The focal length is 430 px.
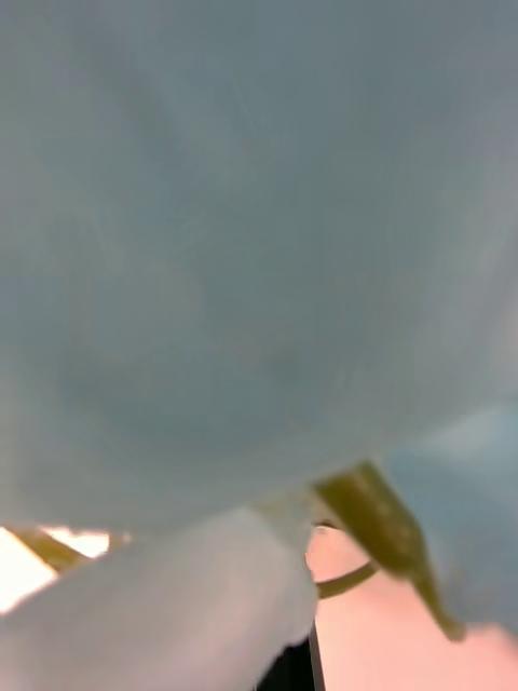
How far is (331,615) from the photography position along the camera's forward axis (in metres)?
0.301

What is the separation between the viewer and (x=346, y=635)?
298 millimetres

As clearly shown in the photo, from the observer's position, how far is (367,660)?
0.967 feet

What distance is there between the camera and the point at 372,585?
30.0 cm
